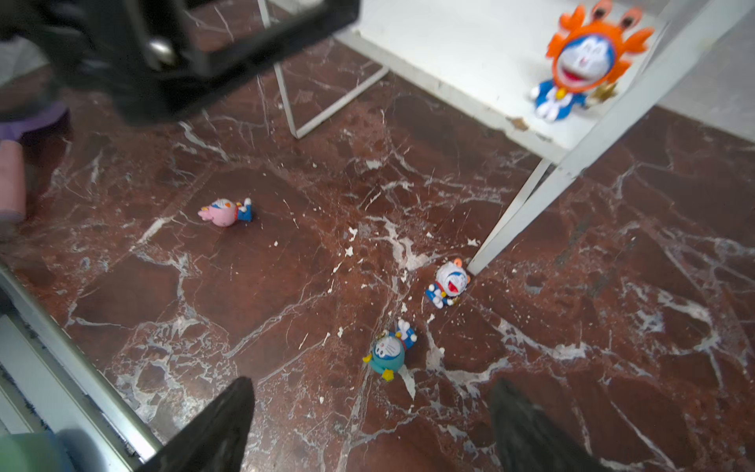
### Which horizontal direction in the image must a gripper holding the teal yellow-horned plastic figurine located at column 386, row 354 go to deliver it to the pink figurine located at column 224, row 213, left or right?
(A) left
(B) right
A

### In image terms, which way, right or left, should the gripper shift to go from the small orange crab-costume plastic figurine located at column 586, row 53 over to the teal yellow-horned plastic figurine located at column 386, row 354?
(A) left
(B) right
A

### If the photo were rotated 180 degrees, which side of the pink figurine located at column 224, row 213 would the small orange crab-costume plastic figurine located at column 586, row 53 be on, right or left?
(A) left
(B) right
A

